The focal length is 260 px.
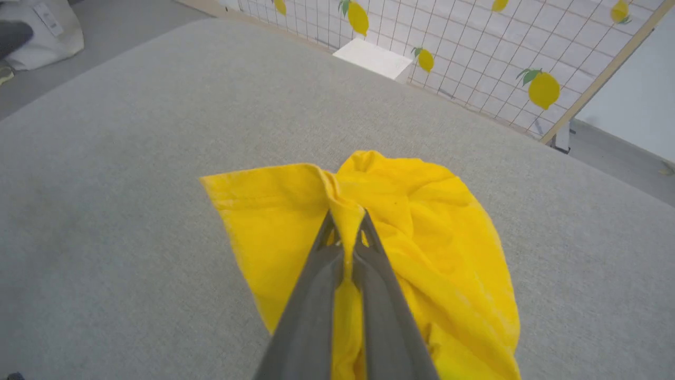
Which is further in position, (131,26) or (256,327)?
(131,26)

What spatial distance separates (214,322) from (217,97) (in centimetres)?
26.4

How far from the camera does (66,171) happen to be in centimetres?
26.1

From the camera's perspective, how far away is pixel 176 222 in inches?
9.16

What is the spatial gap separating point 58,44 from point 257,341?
57.93 inches

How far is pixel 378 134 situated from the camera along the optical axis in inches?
12.08

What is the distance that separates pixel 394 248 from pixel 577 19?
2.491 ft

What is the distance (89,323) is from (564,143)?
3.560 feet

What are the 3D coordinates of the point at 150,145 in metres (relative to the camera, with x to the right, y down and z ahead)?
(-0.205, -0.046, 0.280)

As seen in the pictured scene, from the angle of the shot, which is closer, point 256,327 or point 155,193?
point 256,327

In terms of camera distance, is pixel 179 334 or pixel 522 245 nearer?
pixel 179 334

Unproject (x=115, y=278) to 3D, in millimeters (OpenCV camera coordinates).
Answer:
(-184, 75, 209)

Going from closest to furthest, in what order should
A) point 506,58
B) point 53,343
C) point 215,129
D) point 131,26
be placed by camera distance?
point 53,343
point 215,129
point 506,58
point 131,26

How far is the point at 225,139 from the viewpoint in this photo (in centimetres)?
28.8

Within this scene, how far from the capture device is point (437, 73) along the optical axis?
2.686 feet

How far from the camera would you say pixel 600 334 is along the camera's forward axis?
196 mm

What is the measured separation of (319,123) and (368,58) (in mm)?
635

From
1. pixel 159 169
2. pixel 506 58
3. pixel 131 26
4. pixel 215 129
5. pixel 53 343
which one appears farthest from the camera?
pixel 131 26

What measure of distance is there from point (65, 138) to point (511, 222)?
0.492 metres

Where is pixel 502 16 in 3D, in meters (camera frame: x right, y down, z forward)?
(0.413, -0.429, 0.630)

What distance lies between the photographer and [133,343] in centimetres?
18.7

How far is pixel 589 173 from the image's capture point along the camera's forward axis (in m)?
0.307

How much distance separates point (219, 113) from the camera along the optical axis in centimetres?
31.2
